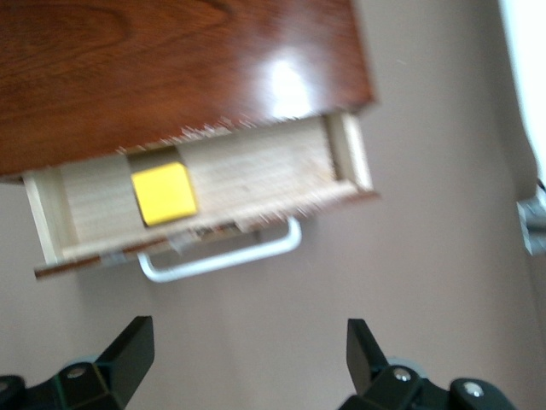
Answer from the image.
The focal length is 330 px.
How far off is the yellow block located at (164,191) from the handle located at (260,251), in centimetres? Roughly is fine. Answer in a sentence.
Going straight from the handle located at (260,251) to the yellow block located at (164,191) covers 11 cm.

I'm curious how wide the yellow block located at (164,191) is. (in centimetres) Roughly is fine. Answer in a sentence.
The yellow block located at (164,191) measures 5 cm across.

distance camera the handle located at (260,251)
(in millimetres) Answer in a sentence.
Relative to the camera, the handle located at (260,251) sits at a depth of 343 mm.

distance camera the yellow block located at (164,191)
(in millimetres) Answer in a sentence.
From the viewpoint of this photo, the yellow block located at (164,191) is 321 mm away.

